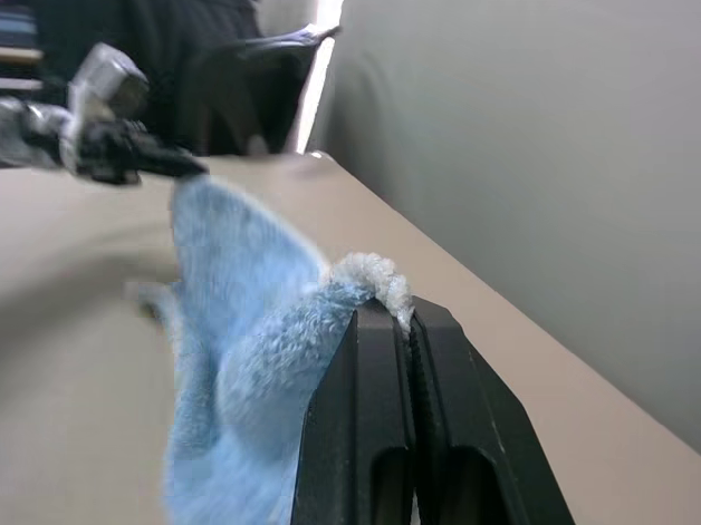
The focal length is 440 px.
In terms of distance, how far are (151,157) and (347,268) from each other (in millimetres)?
357

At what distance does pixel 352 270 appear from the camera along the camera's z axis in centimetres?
9.8

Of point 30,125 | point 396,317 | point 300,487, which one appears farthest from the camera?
point 30,125

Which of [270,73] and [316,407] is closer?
[316,407]

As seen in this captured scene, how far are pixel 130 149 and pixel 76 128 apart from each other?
44mm

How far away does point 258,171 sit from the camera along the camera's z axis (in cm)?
79.6

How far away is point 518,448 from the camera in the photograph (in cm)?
6.1

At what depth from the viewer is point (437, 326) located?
0.258 ft

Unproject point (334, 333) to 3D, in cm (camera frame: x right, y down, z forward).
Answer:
(-0.4, 1.6, 9.8)

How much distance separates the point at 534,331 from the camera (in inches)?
23.47

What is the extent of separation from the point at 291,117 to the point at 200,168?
0.518 metres

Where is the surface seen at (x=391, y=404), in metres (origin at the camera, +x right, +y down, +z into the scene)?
(0.006, 0.020, 0.063)

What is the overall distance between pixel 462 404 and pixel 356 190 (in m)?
0.775

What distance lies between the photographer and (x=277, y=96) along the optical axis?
838 mm

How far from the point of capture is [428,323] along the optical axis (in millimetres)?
79

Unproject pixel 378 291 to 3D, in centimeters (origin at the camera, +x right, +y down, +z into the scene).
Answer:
(0.6, 0.6, 9.1)

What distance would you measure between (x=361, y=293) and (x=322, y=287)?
11 mm

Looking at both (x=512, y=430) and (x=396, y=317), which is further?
(x=396, y=317)

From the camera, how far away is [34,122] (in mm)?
371

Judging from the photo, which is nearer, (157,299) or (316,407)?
(316,407)

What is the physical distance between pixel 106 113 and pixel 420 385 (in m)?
0.407

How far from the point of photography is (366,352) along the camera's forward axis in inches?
2.80

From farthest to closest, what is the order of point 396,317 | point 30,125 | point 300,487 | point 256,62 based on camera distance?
1. point 256,62
2. point 30,125
3. point 396,317
4. point 300,487
